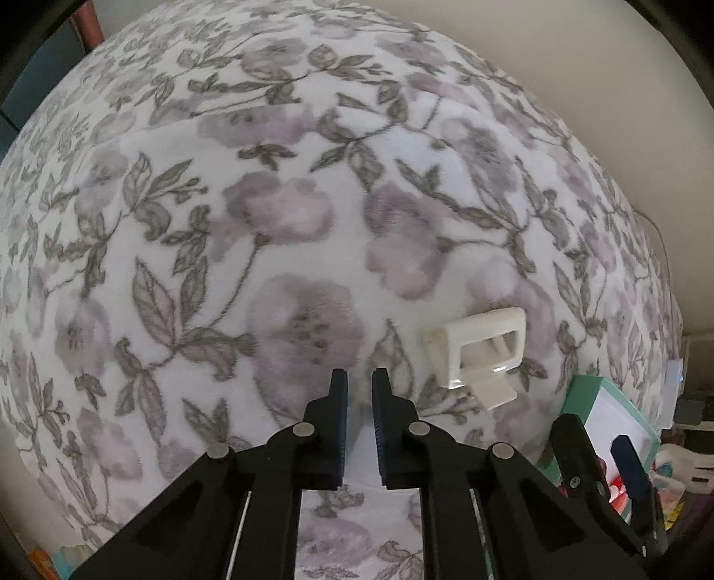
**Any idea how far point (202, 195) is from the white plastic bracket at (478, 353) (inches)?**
roughly 7.1 in

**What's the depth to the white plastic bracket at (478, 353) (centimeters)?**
roughly 13.0 cm

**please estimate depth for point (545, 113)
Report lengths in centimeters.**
roughly 20.0 cm

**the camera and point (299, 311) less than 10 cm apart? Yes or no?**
no

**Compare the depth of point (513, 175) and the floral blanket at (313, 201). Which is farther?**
point (513, 175)

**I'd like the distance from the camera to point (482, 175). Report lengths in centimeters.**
roughly 16.6 cm

